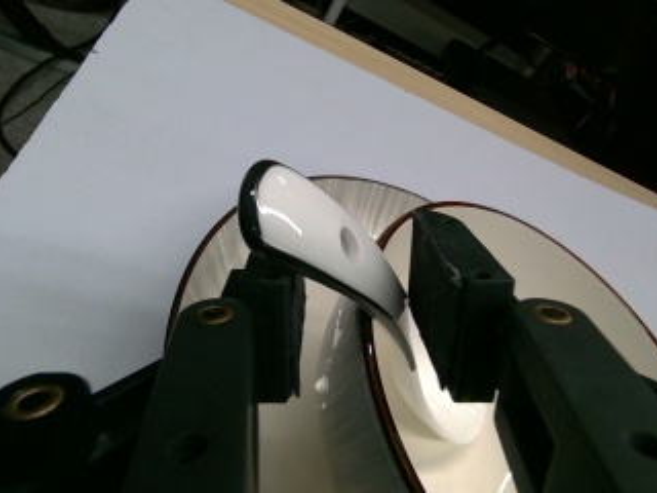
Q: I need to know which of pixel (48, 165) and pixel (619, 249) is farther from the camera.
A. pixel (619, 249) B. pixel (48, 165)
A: A
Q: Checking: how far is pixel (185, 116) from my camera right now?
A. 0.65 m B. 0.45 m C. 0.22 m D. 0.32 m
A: C
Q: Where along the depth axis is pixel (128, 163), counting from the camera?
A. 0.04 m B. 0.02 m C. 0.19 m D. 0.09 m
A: C
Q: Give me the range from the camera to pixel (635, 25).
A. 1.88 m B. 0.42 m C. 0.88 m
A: C
